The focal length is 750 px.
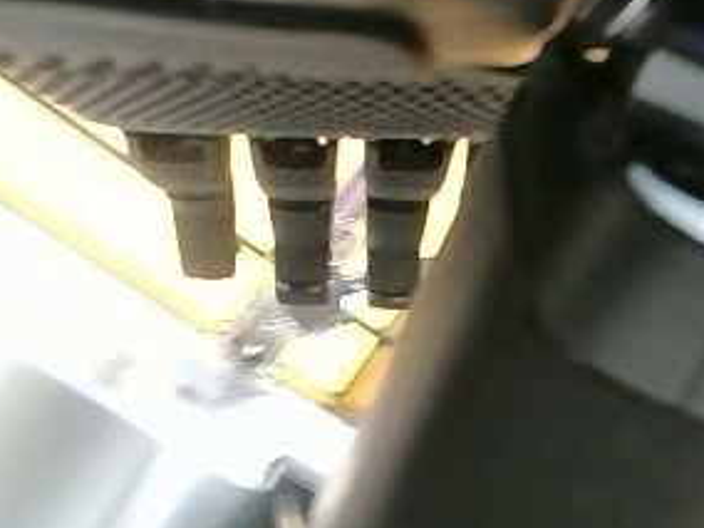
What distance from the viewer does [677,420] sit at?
48 millimetres

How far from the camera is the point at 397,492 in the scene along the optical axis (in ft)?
0.197

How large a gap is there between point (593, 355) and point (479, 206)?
15mm

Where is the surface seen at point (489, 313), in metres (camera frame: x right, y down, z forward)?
(0.010, 0.004, 0.054)

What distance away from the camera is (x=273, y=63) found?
68 mm

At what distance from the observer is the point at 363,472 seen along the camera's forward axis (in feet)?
0.213

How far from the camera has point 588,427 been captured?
50 mm

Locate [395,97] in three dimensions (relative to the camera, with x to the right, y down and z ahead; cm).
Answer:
(0.4, -1.6, 7.3)

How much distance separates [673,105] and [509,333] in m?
0.019

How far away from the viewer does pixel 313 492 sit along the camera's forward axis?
13.84 inches

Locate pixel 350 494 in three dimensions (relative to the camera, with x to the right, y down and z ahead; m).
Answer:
(0.000, 0.021, 0.066)

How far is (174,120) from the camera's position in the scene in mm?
80

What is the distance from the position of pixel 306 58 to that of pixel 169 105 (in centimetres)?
1.7

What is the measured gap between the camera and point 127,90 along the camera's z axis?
7.3cm

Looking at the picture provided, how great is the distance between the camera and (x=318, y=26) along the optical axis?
0.062 meters
